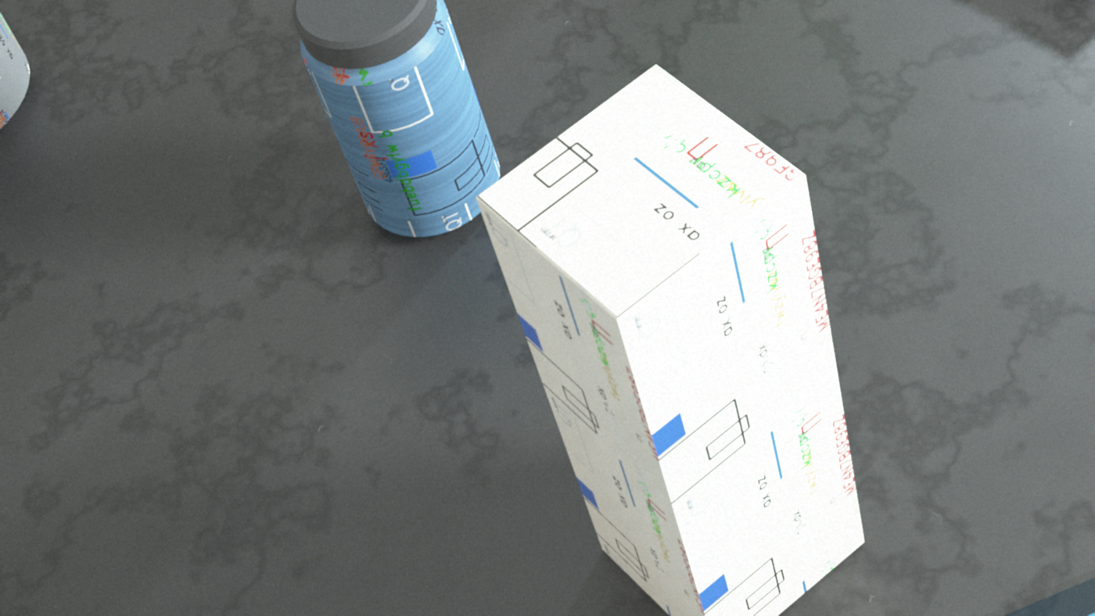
The direct distance between the surface at (238, 438) and the box @ (683, 348) works out to 29.4 centimeters.
Seen from the camera, the box @ (683, 348) lies at a depth of 58.7 centimeters.
From the lens, the surface at (701, 361) is about 59.7 centimeters away.
Seen from the camera, the surface at (1054, 162) lies at a depth of 82.5 centimeters.
